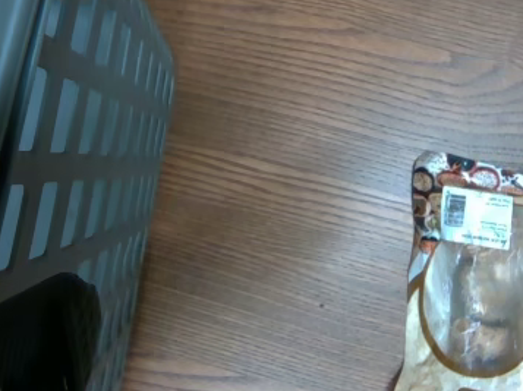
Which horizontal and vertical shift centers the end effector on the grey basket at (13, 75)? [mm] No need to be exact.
Left: 64 mm, then up: 39 mm.
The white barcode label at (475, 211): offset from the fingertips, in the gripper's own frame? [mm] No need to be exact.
Right: 112 mm, then down: 127 mm, then forward: 211 mm.
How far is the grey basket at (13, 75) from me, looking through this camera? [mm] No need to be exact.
About 100 mm.
